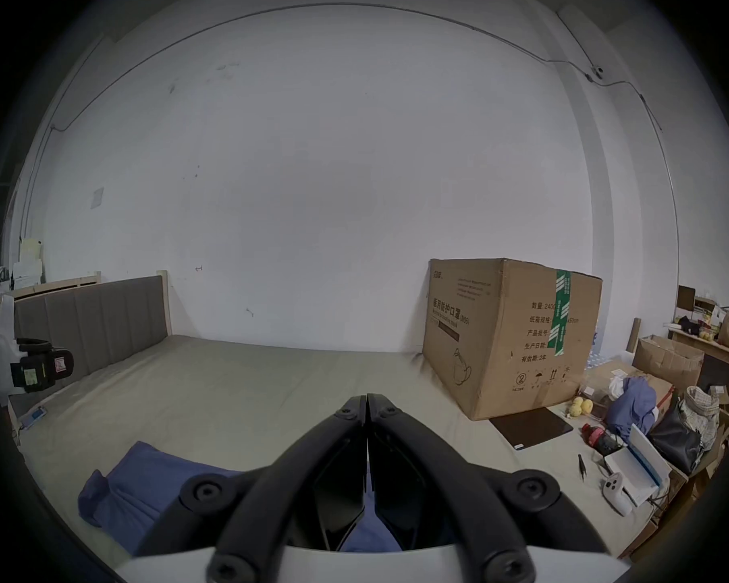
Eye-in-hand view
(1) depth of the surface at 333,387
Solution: Approximately 0.766 metres
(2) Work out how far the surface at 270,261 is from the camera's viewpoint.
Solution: Approximately 1.082 metres
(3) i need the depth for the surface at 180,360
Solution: Approximately 0.777 metres
